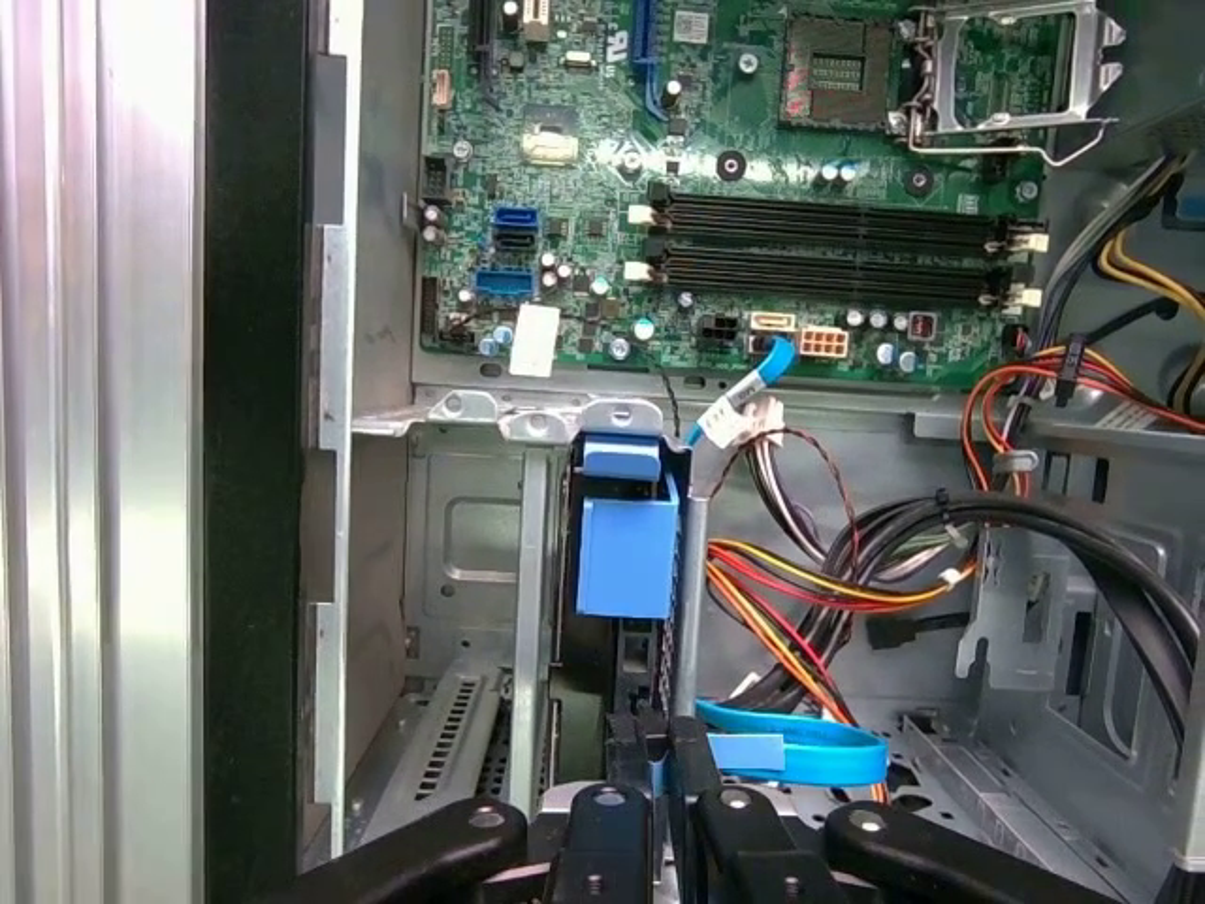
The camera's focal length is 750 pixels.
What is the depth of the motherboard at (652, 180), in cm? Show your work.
Actual size ≈ 24.2 cm
Endpoints: (424, 170), (1039, 199)
Size in the image = √((1039 − 424)² + (199 − 170)²) = 616 px
Distance = focal length × actual size ÷ size in the image = 750 × 24.2 ÷ 616 = 29.5 cm
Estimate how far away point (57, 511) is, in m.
0.320
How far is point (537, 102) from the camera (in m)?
0.286
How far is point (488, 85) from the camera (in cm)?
28.4
